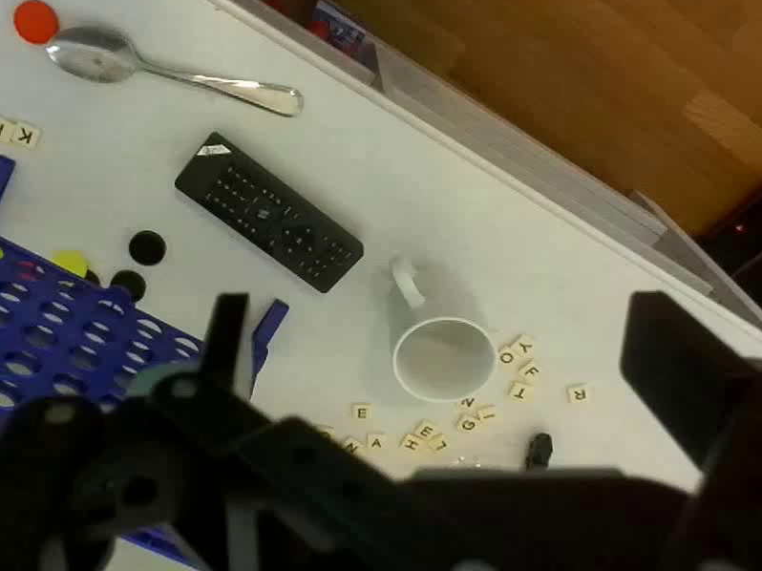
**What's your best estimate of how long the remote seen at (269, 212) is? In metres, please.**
around 0.161 m

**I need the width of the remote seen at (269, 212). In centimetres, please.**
Approximately 5.9 cm.

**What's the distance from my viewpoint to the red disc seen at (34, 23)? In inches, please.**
About 21.0 in from the camera.

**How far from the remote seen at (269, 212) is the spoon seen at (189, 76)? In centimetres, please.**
Roughly 12.4 cm in a straight line.

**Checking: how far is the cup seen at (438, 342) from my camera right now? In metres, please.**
Maybe 0.589 m.

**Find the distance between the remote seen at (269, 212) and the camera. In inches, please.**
Around 22.6 in.

